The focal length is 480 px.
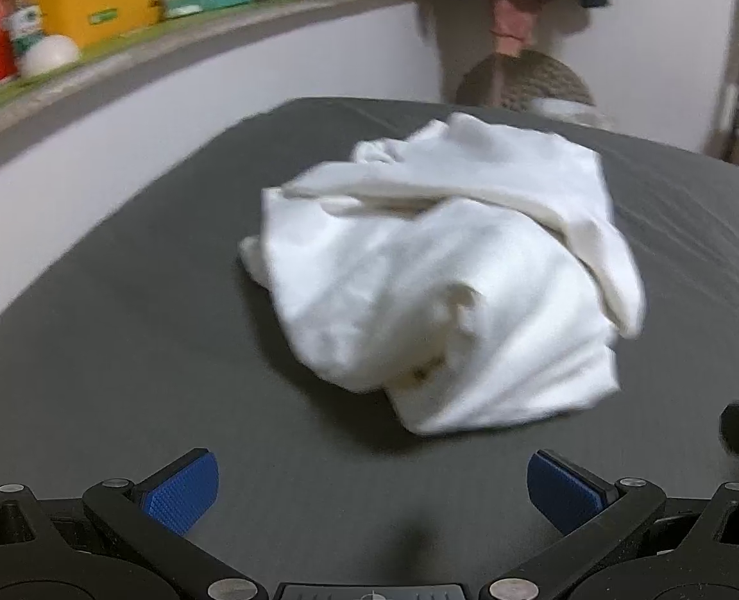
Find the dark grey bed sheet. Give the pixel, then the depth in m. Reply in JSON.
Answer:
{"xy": [117, 354], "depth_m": 0.303}

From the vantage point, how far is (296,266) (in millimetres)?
300

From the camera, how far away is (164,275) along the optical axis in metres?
0.372

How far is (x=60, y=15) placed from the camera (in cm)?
67.2

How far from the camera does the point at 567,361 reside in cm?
23.3

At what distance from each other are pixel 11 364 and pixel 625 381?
17.09 inches

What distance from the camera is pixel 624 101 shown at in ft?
4.999

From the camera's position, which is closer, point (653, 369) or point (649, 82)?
point (653, 369)

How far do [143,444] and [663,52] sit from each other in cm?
189.4

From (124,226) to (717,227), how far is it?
0.600 meters

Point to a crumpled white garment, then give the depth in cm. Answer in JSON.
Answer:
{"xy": [450, 271], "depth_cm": 21.8}

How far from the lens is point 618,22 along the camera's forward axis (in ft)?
4.443

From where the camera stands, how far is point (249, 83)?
67.5 cm

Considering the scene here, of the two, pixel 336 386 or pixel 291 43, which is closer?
pixel 336 386

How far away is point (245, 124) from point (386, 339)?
0.537 meters

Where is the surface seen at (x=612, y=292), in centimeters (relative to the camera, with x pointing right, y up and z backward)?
(14.1, 0.7, -25.6)

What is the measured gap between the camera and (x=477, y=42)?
1.520 m

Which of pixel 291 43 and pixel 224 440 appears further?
pixel 291 43

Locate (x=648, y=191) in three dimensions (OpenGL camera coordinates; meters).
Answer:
(0.294, 0.121, -0.446)
